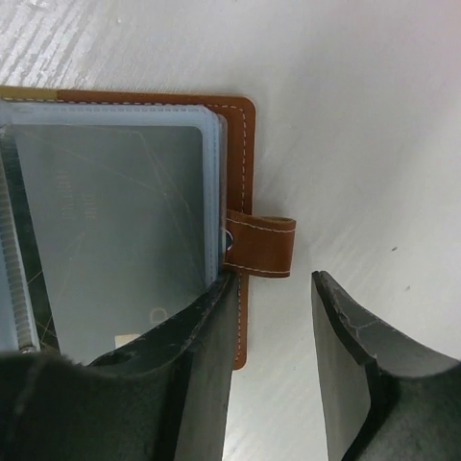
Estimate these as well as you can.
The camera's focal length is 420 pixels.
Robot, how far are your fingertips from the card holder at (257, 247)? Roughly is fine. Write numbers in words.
Fifteen millimetres.
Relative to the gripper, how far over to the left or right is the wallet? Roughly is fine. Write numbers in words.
Left by fifty-four millimetres.
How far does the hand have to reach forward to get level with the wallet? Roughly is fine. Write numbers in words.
Nine millimetres.
